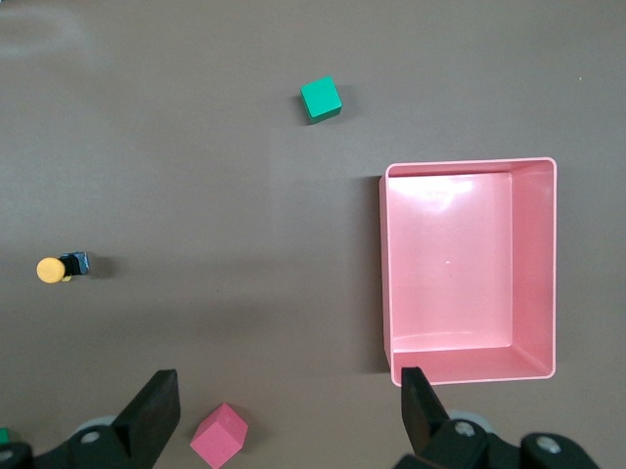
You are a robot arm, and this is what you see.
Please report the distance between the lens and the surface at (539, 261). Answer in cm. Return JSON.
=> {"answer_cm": 57.4}
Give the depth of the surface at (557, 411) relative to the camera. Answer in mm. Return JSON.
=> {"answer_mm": 657}
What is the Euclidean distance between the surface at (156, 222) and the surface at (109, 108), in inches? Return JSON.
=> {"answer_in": 7.7}
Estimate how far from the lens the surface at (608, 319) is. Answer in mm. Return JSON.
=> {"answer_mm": 643}
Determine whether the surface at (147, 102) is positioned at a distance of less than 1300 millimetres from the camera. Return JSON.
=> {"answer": true}
